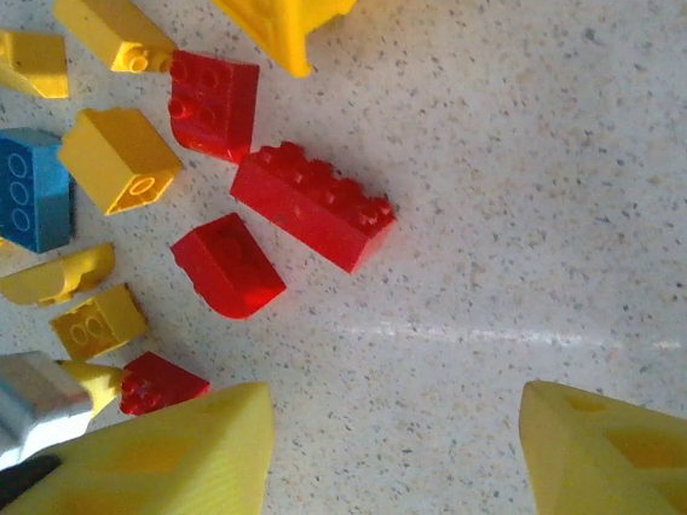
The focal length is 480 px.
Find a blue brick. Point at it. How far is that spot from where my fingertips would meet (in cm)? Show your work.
Where the fingertips would meet: pixel (395, 405), depth ~ 9.3 cm
Blue brick: pixel (36, 218), depth ~ 25.7 cm
Ahead = object depth - fingertip depth = 25.7 - 9.3 = 16.4 cm
Right of the fingertips ~ -19.4 cm
Down from the fingertips ~ -4.1 cm
Straight-line distance = sqrt(ahead**2 + right**2 + down**2) = sqrt(16.4**2 + (-19.4)**2 + (-4.1)**2) = 25.7 cm
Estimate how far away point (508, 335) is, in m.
0.209
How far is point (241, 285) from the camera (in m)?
0.218
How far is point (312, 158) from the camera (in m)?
0.217
